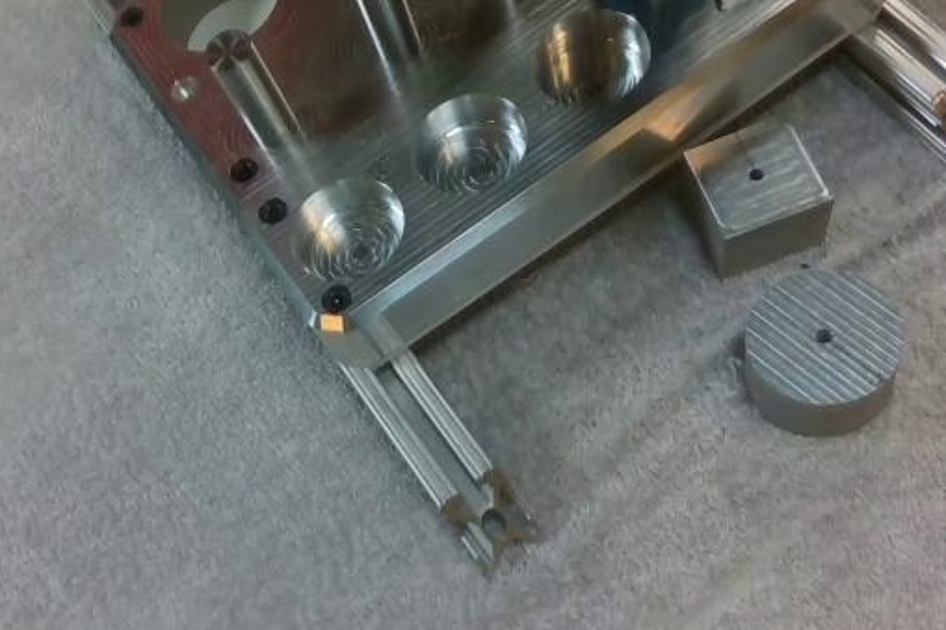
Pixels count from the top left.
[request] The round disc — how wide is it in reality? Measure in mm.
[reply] 50 mm
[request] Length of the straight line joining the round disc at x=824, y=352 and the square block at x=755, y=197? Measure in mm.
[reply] 63 mm
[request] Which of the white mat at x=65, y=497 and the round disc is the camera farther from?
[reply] The white mat
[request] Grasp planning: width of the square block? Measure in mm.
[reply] 43 mm
